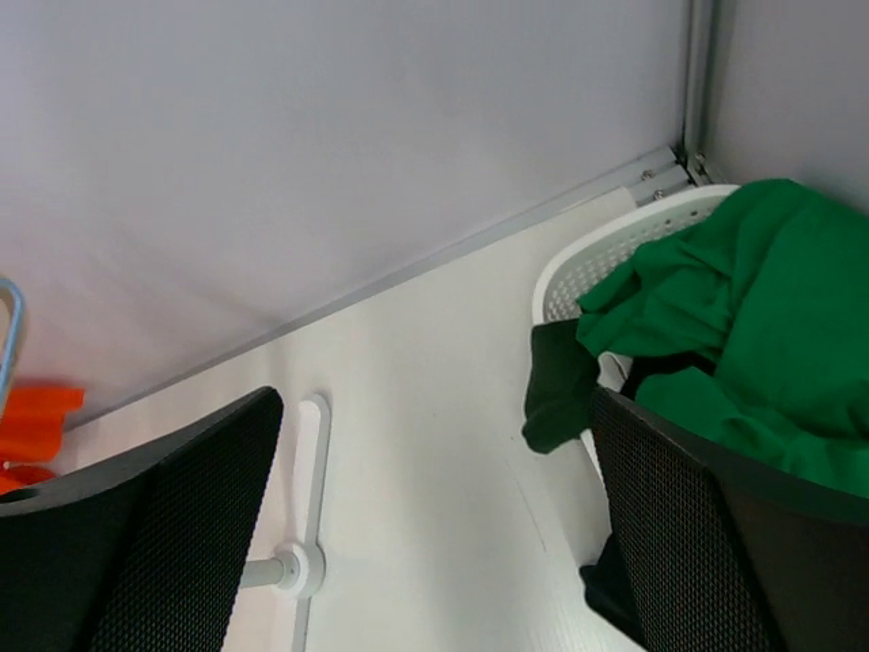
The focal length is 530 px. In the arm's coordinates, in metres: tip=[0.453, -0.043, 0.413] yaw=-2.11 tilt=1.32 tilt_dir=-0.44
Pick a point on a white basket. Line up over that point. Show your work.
White basket: at (589, 258)
Going straight down, the gripper lands at: (594, 507)
Gap right in the image ≈ 0.028 m
Gap up in the image ≈ 0.217 m
Image right, in the arm's axes = (cos(yaw), sin(yaw)) = (cos(-2.11), sin(-2.11)) = (-0.513, -0.858)
Image up, in the arm's axes = (-sin(yaw), cos(yaw)) = (0.858, -0.513)
Move = gap right × image right + gap up × image up = 0.028 × (-0.513, -0.858) + 0.217 × (0.858, -0.513) = (0.172, -0.135) m
Target = tip + move = (0.453, -0.043) + (0.172, -0.135) = (0.625, -0.178) m
Length of the move = √(0.172² + (-0.135)²) = 0.219 m
Lined up already (within 0.02 m)? 0.219 ≥ 0.02, so no
